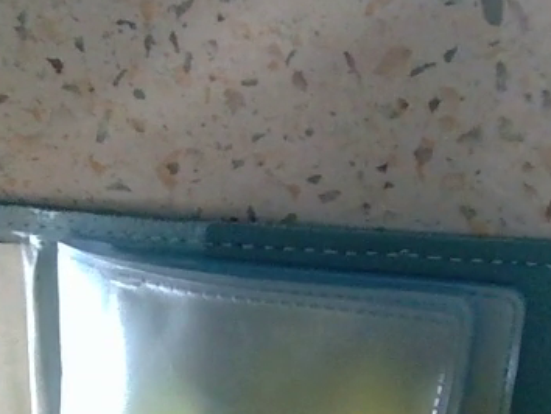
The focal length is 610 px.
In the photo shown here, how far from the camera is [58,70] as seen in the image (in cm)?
9.4

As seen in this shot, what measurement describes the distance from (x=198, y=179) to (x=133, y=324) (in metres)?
0.026

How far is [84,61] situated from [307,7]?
1.35 inches

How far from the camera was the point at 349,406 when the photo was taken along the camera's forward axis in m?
0.094

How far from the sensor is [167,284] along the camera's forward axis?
3.78 inches

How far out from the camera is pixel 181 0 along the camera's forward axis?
8.8cm

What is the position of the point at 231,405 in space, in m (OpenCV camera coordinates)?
(-0.007, 0.032, 0.097)

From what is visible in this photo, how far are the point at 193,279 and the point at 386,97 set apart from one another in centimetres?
4.0

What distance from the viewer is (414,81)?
0.279ft

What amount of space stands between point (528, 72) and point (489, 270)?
1.13 inches

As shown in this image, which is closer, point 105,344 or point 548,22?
point 548,22

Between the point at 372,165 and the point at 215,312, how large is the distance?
0.108 ft

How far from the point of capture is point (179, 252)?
9.7 cm

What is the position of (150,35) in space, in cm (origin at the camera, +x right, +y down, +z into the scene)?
(-1.8, -2.5, 9.0)

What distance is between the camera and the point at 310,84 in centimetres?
8.8

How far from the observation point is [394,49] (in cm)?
8.5

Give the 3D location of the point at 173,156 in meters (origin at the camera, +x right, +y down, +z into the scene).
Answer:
(-0.015, -0.008, 0.094)

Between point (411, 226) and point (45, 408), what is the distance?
7.0 cm

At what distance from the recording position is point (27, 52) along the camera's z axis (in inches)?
3.70
